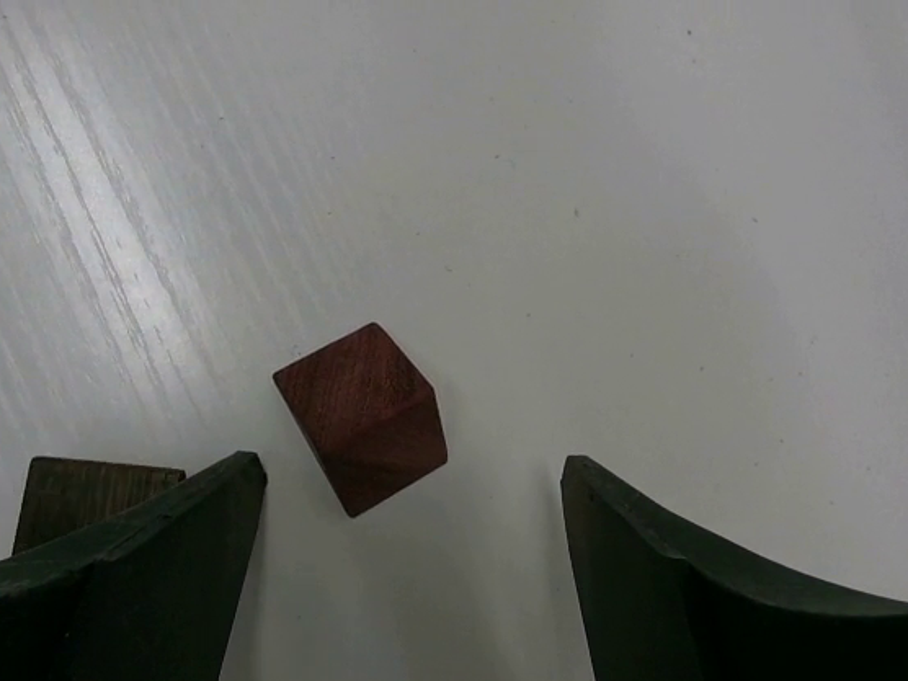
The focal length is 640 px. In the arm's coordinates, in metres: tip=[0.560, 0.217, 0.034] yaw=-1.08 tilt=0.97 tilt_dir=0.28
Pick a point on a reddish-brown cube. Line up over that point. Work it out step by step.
Reddish-brown cube: pixel (363, 417)
Where the gripper would land: (402, 468)
Offset right in the picture ~ -0.011 m
Offset up in the picture ~ 0.011 m
Picture right, in the arm's axes = (cos(yaw), sin(yaw)) = (cos(-1.08), sin(-1.08)) = (0.471, -0.882)
Picture up, in the arm's axes = (-sin(yaw), cos(yaw)) = (0.882, 0.471)
Move = offset right * picture right + offset up * picture up = -0.011 * (0.471, -0.882) + 0.011 * (0.882, 0.471) = (0.005, 0.015) m
Goal = tip + move = (0.560, 0.217) + (0.005, 0.015) = (0.565, 0.232) m
Distance to move = sqrt(0.005**2 + 0.015**2) = 0.016 m
Already lined up (within 0.02 m)? 0.016 < 0.02, so yes
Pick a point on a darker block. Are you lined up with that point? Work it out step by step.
Darker block: pixel (85, 492)
Where the gripper would land: (402, 468)
Offset right in the picture ~ -0.068 m
Offset up in the picture ~ -0.004 m
Picture right, in the arm's axes = (cos(yaw), sin(yaw)) = (cos(-1.08), sin(-1.08)) = (0.471, -0.882)
Picture up, in the arm's axes = (-sin(yaw), cos(yaw)) = (0.882, 0.471)
Move = offset right * picture right + offset up * picture up = -0.068 * (0.471, -0.882) + (-0.004) * (0.882, 0.471) = (-0.036, 0.058) m
Goal = tip + move = (0.560, 0.217) + (-0.036, 0.058) = (0.524, 0.275) m
Distance to move = sqrt((-0.036)**2 + 0.058**2) = 0.068 m
Lined up (within 0.02 m)? 0.068 >= 0.02, so no
